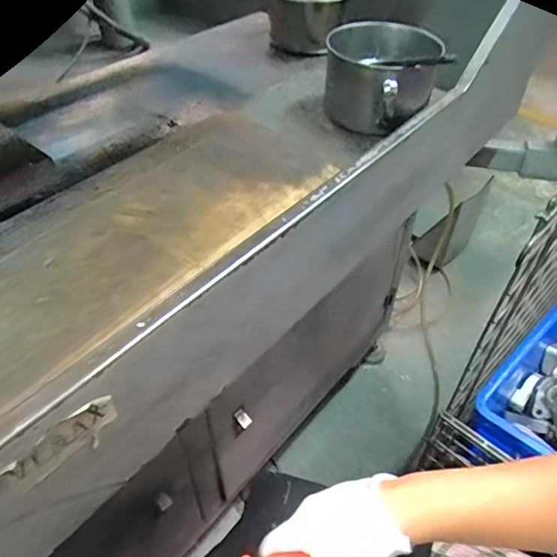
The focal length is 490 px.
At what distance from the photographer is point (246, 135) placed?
53.2cm

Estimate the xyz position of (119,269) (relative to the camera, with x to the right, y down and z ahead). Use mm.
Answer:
(-132, -8, 403)

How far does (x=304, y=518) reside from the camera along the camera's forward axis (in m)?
0.39

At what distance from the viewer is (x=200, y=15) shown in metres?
1.61

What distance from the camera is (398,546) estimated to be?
0.34 m

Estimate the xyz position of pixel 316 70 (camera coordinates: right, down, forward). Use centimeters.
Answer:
(5.4, -29.5, 68.9)

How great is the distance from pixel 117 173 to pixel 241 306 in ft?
0.62

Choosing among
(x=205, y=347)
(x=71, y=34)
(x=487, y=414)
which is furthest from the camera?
(x=71, y=34)

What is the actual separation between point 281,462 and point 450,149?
0.84m

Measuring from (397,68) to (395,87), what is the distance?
0.02 meters

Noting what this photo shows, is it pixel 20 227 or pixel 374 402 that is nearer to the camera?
pixel 20 227

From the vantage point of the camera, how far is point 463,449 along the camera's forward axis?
2.401ft

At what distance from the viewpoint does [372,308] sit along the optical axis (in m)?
1.17

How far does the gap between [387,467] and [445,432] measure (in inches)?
18.58

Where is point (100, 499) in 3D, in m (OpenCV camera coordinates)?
(-0.144, 0.178, 0.392)

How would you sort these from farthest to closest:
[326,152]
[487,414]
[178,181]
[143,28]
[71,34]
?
1. [143,28]
2. [71,34]
3. [487,414]
4. [326,152]
5. [178,181]

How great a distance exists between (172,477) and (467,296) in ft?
3.87

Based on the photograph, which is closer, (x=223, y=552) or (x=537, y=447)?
(x=223, y=552)

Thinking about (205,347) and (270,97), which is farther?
(270,97)

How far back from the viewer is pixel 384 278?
3.672 feet

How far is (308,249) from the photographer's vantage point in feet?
1.57

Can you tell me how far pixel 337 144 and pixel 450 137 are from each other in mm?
591

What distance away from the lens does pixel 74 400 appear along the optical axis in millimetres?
309
